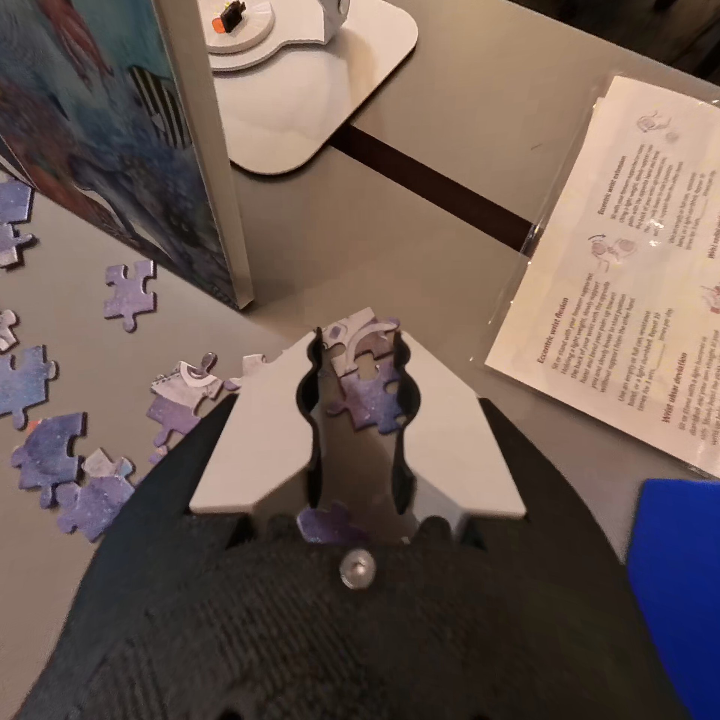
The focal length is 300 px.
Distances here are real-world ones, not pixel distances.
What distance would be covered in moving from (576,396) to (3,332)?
0.295 metres

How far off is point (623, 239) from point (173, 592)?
23.3cm

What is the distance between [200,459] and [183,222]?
0.338 feet

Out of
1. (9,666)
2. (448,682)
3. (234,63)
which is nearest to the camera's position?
(448,682)

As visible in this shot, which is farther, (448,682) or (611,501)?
(611,501)

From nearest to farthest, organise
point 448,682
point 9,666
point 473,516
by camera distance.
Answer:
point 448,682 < point 473,516 < point 9,666

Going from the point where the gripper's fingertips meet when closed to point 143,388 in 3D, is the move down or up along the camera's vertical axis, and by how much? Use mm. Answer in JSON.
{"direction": "down", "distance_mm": 29}

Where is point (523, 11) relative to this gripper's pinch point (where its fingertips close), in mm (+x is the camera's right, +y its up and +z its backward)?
(116, 233, -62)

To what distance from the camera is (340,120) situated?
19.0cm

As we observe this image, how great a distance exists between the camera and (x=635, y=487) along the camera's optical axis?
13.5 cm

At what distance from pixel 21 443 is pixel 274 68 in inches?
10.42

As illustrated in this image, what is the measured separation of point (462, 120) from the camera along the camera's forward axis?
19.2 cm

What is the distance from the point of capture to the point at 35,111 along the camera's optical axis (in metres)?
0.125

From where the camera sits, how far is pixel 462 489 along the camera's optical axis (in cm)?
6.7

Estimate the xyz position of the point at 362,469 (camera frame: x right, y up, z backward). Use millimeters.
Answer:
(1, -51, -140)

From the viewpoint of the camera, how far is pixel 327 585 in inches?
1.88

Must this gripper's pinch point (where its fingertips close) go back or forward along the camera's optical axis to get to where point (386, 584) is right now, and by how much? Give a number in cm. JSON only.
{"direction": "back", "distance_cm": 10.5}

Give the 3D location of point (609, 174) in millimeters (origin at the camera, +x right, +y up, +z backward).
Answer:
(146, 108, -176)

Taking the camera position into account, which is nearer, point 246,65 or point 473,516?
point 473,516

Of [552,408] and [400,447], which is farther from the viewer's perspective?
[552,408]

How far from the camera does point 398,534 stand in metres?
0.133

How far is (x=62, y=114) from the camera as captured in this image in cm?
11.7

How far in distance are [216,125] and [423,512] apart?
0.128 m

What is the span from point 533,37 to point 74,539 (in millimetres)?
397

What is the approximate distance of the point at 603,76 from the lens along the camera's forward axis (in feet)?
0.646

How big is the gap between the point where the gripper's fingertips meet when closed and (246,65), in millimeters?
197

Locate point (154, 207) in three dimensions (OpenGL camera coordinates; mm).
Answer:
(-88, 66, -130)
